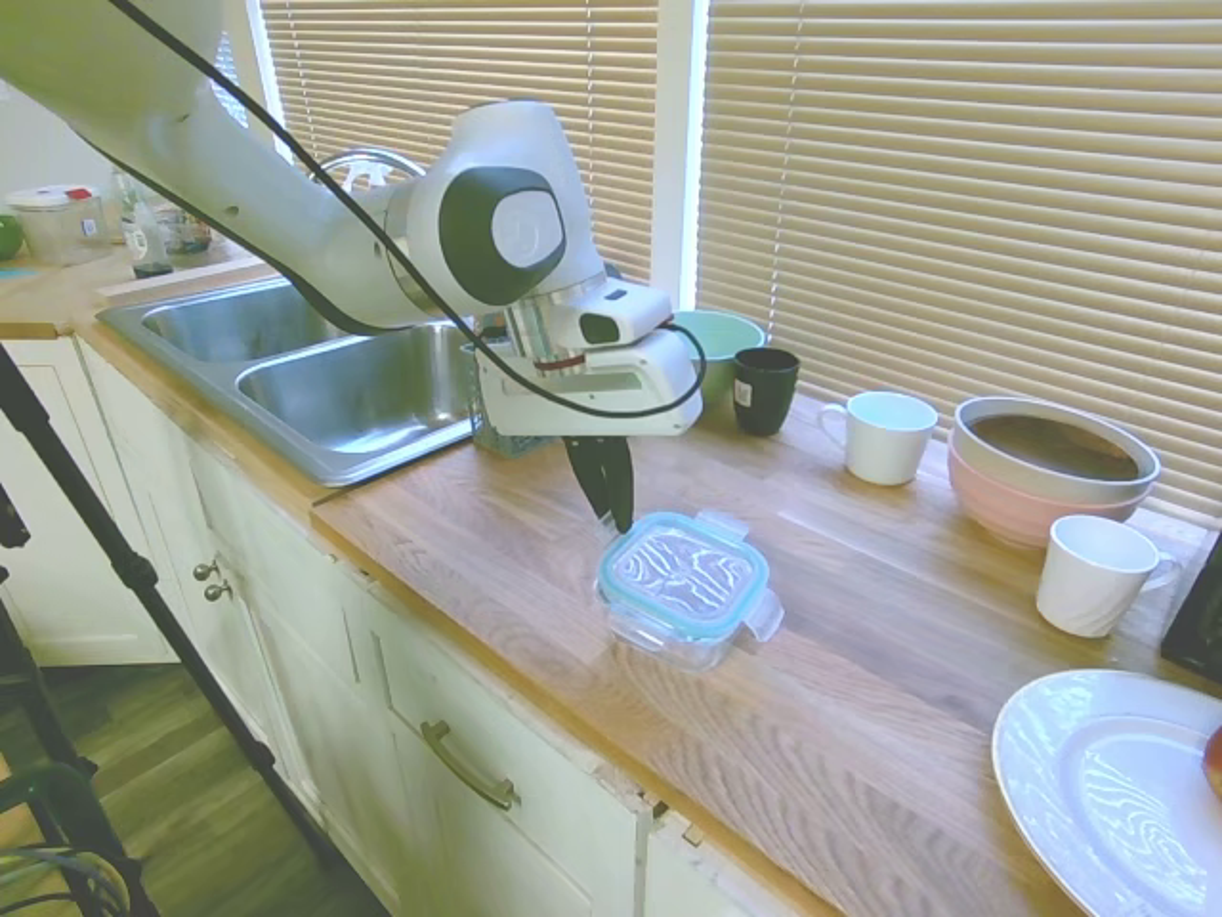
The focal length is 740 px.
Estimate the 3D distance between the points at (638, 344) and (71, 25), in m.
0.350
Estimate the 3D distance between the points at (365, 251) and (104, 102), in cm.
17.3
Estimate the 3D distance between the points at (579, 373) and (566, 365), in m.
0.017
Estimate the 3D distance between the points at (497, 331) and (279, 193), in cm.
20.9
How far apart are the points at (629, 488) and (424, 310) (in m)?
0.246
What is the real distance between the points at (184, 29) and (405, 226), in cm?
16.1
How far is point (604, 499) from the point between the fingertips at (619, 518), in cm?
2.7
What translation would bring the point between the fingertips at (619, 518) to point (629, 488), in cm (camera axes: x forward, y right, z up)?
-1.6, 0.8, 2.8
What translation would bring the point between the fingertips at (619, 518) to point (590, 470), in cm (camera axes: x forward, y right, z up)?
-2.6, -2.5, 4.3
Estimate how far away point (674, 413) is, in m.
0.550
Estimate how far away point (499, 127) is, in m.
0.489
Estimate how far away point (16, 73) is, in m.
0.294
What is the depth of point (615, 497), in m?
0.638
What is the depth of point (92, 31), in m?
0.280
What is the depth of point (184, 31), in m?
0.302
